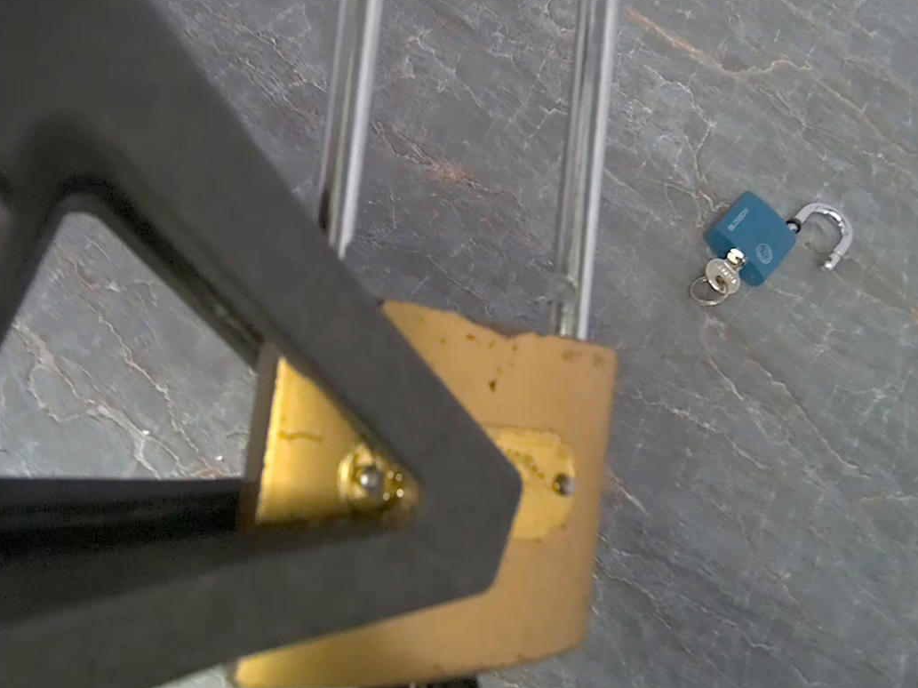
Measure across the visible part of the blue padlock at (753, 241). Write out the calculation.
Real size ≈ 3.7 cm
Edges: (724, 215), (778, 264)
Size in the image = sqrt((778 - 724)^2 + (264 - 215)^2) = 73 px
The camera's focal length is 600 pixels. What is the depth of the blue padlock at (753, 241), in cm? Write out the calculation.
Depth = focal length * real size / size in the image = 600 * 3.7 / 73 = 30.4 cm
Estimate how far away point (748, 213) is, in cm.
32.1
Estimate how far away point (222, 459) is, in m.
0.263
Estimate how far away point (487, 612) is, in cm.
8.3
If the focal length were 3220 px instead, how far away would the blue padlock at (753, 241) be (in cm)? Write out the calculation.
Depth = focal length * real size / size in the image = 3220 * 3.7 / 73 = 163.2 cm
